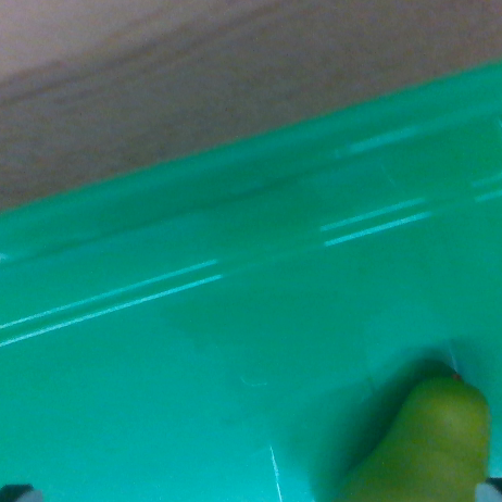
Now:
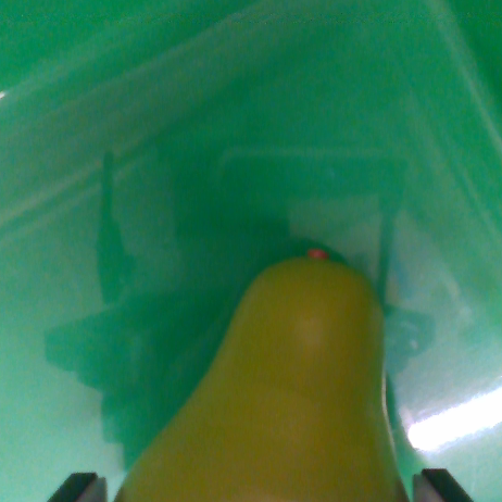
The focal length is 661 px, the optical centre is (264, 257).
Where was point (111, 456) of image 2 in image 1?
[305, 466]
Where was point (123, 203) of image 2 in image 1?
[344, 323]
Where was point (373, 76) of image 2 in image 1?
[499, 281]
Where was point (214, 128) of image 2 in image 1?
[404, 292]
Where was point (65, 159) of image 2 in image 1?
[319, 293]
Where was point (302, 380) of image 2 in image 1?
[446, 446]
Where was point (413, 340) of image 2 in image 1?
[494, 435]
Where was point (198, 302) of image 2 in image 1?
[374, 387]
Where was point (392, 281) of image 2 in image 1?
[488, 398]
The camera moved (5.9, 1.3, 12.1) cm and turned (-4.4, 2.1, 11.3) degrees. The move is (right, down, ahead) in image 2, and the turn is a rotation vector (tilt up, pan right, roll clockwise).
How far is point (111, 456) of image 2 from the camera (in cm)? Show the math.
Match in image 1: (305, 466)
Lens distortion: small
With the camera's turn undone = (305, 466) rotated by (4.4, -2.1, -11.3) degrees = (315, 402)
Disparity in x = 315 − 111 = 204 px
Pixels from centre = 315 − 264 = 51 px
Depth = (focal length × move right − pixels from centre × move ahead) / disparity = (661 × 5.9 − 51 × 12.1) / 204 = (3899.9 − 617.1) / 204 = 3282.8 / 204 = 16.1 cm
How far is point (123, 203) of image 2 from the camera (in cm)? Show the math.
Match in image 1: (344, 323)
Lens distortion: small
With the camera's turn undone = (344, 323) rotated by (4.4, -2.1, -11.3) degrees = (326, 258)
Disparity in x = 326 − 123 = 203 px
Pixels from centre = 326 − 264 = 62 px
Depth = (focal length × move right − pixels from centre × move ahead) / disparity = (661 × 5.9 − 62 × 12.1) / 203 = (3899.9 − 750.2) / 203 = 3149.7 / 203 = 15.5 cm
